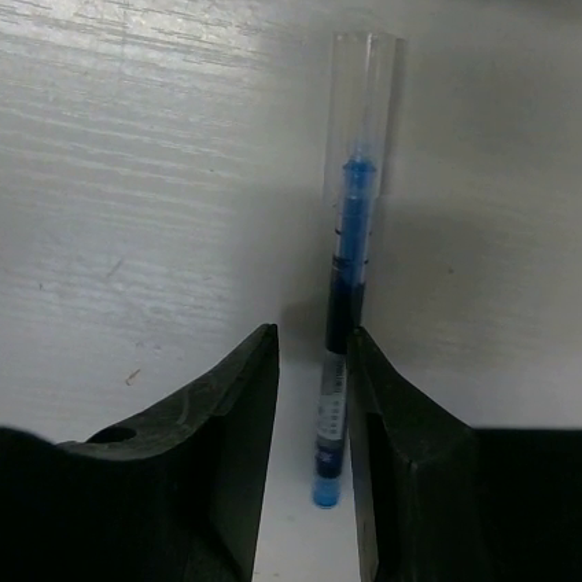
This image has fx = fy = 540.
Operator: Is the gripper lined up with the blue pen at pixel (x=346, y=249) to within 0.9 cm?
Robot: no
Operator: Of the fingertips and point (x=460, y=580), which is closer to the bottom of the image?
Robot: point (x=460, y=580)
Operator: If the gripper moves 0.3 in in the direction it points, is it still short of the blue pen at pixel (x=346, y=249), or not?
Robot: yes
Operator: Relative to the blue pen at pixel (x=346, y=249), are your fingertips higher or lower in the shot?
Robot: lower
